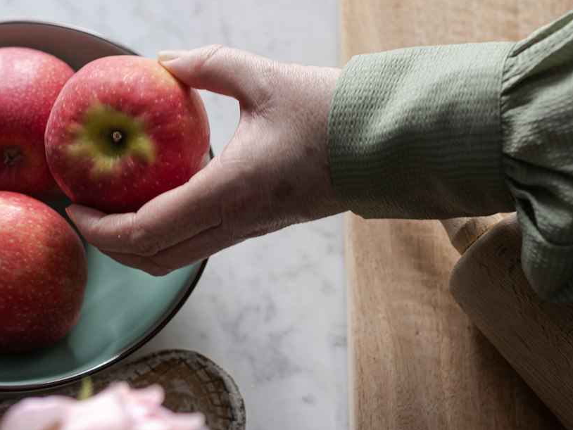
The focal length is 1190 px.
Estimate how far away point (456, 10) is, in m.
0.70
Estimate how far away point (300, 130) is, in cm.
56.9
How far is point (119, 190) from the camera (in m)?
0.59
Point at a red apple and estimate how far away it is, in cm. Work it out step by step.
Pixel: (126, 132)
Edges: (48, 162), (202, 105)
Size in pixels = sqrt((202 - 48)^2 + (162 - 105)^2) = 164 px
Actual size: about 8.1 cm
Distance from the camera = focal length * actual size / size in pixels = 1190 * 8.1 / 164 = 58.8 cm
